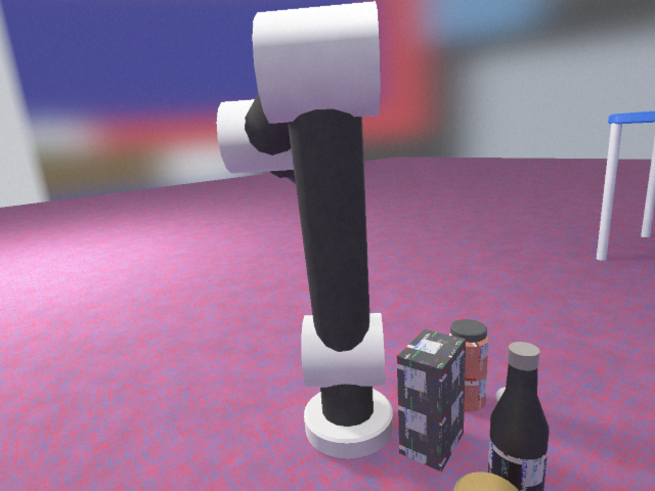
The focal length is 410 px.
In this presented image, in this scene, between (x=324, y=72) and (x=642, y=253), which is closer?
(x=324, y=72)

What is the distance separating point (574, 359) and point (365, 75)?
2.407 ft

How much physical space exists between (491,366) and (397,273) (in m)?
0.58

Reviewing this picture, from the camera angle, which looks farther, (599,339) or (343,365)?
(599,339)

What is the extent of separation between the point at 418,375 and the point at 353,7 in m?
0.45

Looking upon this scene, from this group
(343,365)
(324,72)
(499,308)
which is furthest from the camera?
(499,308)

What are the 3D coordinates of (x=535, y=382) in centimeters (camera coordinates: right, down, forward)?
(22.0, 14.5, 43.5)

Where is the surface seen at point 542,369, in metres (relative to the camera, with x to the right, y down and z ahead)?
(0.414, 0.239, 0.790)

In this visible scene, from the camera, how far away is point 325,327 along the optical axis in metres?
0.57

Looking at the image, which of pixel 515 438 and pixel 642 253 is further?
pixel 642 253

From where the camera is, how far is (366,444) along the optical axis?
60.2 centimetres

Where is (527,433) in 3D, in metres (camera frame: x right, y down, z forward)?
(0.212, 0.199, 0.435)

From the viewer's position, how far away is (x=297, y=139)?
0.45 metres

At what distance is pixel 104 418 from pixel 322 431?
1.348 feet

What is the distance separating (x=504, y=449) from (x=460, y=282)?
2.722ft

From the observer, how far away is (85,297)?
1.35 m

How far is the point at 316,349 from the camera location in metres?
0.59

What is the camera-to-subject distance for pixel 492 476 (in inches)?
16.34

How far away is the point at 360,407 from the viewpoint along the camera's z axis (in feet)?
2.04

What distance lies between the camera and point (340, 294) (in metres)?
0.53

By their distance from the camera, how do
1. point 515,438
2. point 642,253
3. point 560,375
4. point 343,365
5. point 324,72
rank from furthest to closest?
1. point 642,253
2. point 560,375
3. point 343,365
4. point 515,438
5. point 324,72

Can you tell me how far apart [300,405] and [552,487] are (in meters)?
0.40

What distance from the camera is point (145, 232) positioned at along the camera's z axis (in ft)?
7.45
